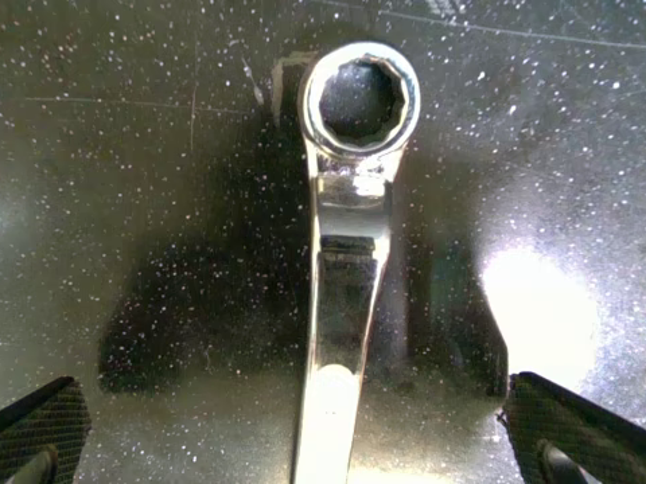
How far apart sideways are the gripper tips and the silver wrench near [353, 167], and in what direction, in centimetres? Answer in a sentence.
Compared with the fingertips, the silver wrench near [353, 167] sits off to the side by 1.2 centimetres to the right.

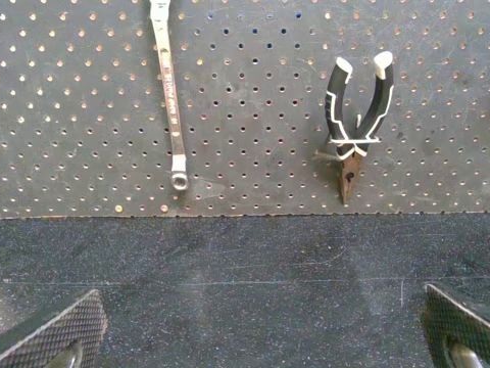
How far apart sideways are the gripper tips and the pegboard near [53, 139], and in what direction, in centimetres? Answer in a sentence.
Compared with the fingertips, the pegboard near [53, 139] sits off to the side by 22.2 centimetres to the left.

